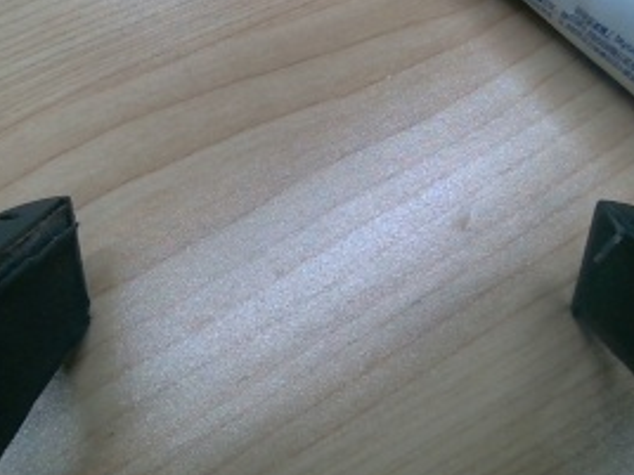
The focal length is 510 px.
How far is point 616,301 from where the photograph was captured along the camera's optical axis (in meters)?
0.08

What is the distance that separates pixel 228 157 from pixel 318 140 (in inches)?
0.79

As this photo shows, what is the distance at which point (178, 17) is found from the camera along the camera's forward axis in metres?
0.12

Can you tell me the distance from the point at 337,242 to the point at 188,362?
3.7cm

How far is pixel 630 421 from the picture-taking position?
3.77 inches

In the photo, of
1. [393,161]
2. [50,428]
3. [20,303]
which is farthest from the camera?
[393,161]

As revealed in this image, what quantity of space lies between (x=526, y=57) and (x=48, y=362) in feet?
0.40

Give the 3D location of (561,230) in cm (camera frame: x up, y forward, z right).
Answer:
(0.2, 10.9, 5.1)

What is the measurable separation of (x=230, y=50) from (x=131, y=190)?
42 millimetres

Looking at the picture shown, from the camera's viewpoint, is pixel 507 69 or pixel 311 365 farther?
pixel 507 69

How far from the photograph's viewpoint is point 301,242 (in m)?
0.10

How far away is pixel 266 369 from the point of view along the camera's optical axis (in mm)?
95

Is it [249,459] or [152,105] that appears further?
[152,105]

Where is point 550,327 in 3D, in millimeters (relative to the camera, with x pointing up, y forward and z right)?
(-17, 101, 45)

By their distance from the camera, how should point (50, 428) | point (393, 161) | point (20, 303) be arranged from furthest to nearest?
point (393, 161), point (50, 428), point (20, 303)

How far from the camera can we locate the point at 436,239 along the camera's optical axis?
0.349ft

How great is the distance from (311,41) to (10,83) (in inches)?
2.80

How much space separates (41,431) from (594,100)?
136 mm

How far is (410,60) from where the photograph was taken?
12.3cm

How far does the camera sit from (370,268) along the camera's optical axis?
0.339ft

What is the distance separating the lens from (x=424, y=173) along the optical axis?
0.11 m

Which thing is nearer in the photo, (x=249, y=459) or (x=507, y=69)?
(x=249, y=459)

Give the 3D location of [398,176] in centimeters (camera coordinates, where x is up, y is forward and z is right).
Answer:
(1.3, 11.1, 1.7)
